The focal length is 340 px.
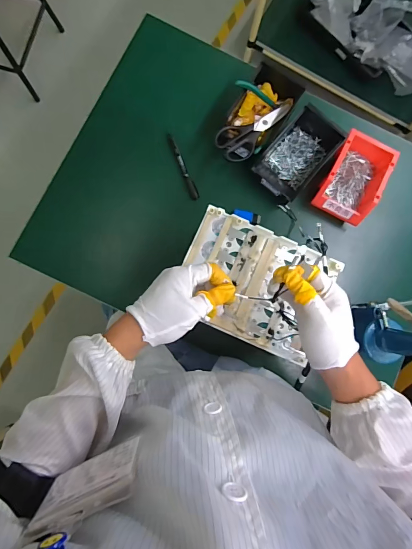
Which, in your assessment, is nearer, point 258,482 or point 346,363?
point 258,482

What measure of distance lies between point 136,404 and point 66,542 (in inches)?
7.27

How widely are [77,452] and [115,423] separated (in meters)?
0.047

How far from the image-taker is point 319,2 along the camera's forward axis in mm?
1477

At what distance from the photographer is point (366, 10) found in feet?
5.045

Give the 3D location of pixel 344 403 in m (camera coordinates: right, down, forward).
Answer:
(0.161, 0.150, 0.392)

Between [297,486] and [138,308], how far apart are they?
22.9 centimetres

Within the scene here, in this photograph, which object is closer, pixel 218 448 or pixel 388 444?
pixel 218 448

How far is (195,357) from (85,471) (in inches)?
12.00

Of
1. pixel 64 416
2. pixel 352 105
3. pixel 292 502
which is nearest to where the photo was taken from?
pixel 292 502

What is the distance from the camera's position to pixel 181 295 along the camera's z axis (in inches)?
14.88

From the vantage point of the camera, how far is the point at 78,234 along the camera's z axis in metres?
0.732

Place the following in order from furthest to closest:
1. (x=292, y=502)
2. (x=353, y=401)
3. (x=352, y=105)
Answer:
(x=352, y=105) → (x=353, y=401) → (x=292, y=502)

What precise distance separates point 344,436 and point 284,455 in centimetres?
11.1

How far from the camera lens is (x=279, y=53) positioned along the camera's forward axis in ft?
5.167

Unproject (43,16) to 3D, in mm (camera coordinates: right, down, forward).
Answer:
(-713, -1133, 1491)

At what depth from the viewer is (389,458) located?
0.349m

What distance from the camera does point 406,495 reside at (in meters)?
0.349

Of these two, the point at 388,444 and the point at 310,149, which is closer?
the point at 388,444

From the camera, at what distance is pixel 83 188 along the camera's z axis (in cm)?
72.2

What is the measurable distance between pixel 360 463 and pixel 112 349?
297 millimetres

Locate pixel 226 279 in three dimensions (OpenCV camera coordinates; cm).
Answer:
(2.4, 0.6, 40.0)

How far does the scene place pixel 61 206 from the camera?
0.704 meters
